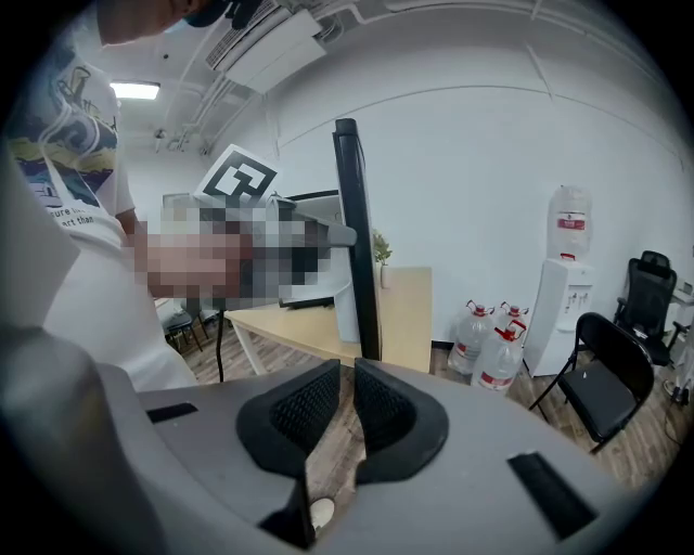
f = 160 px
Of the surface at (260,154) and the surface at (489,312), the camera is farther from the surface at (260,154).
The z-distance from the camera to the surface at (200,320) is 1.80 m.
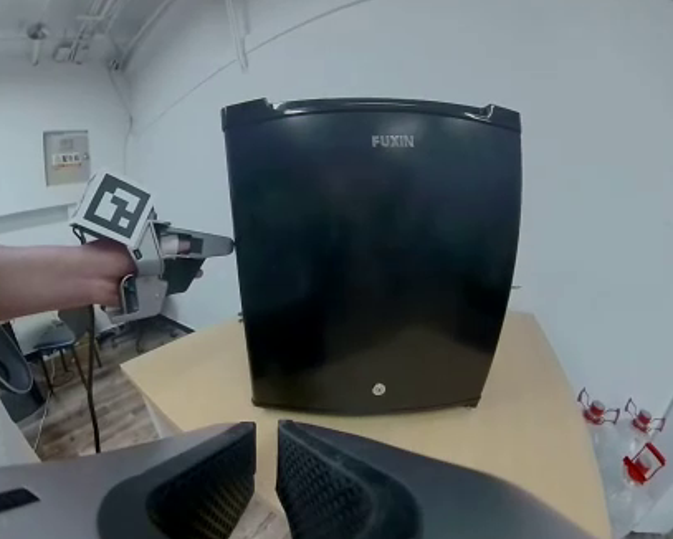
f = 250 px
Of the surface at (53,399) and the surface at (265,305), the camera is farther from the surface at (53,399).
The z-distance from the camera to the surface at (177,405) is 0.37 m.
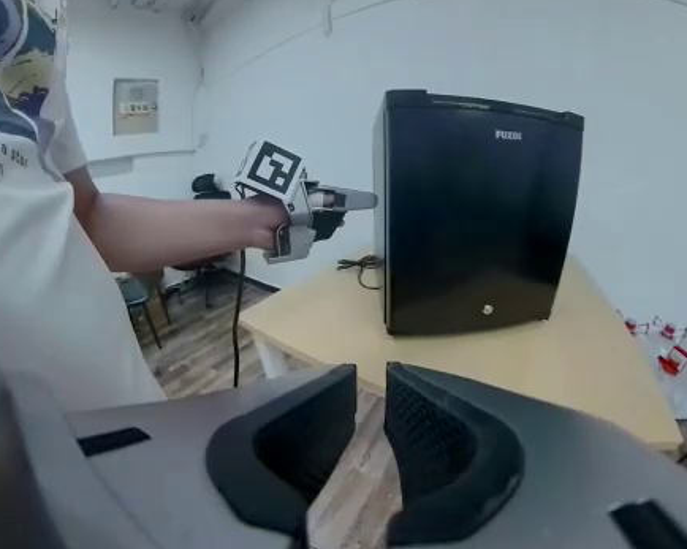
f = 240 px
Of the surface at (167,109) and the surface at (488,371), the camera is farther from the surface at (167,109).
The z-distance from the camera to the surface at (513,374) is 0.38 m.
